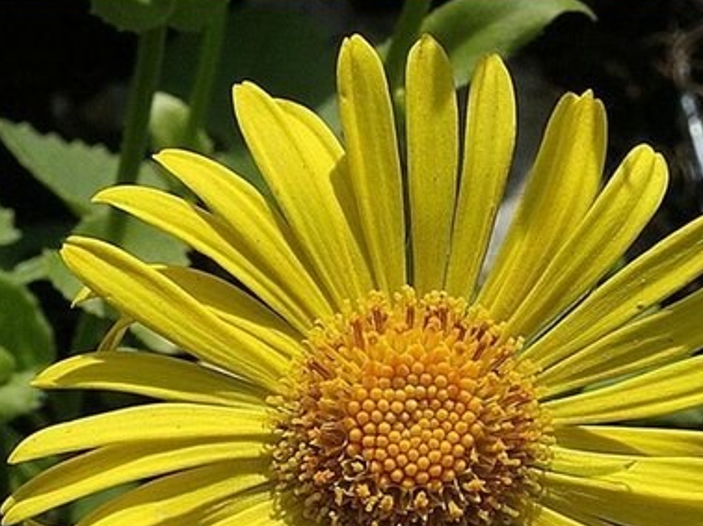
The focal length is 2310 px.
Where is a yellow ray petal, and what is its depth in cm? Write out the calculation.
Position in the image: (116, 471)
Opposite edges: (2, 504), (263, 441)
Span in pixels = sqrt((263 - 2)^2 + (504 - 441)^2) = 268 px
Actual span ≈ 1.8 cm
Depth = focal length * actual span / span in pixels = 2310 * 1.8 / 268 = 15.5 cm
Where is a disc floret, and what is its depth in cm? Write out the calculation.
Position in the image: (410, 426)
Opposite edges: (278, 432), (543, 420)
Span in pixels = sqrt((543 - 278)^2 + (432 - 420)^2) = 265 px
Actual span ≈ 1.9 cm
Depth = focal length * actual span / span in pixels = 2310 * 1.9 / 265 = 16.6 cm
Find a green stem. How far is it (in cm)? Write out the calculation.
Position in the image: (136, 119)
Opposite edges: (112, 240), (159, 26)
Span in pixels = sqrt((159 - 112)^2 + (240 - 26)^2) = 219 px
Actual span ≈ 1.7 cm
Depth = focal length * actual span / span in pixels = 2310 * 1.7 / 219 = 17.9 cm
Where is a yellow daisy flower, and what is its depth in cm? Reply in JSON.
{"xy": [411, 422], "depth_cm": 16.5}
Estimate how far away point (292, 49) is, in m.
0.22
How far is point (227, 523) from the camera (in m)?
0.16
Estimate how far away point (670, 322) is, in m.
0.17
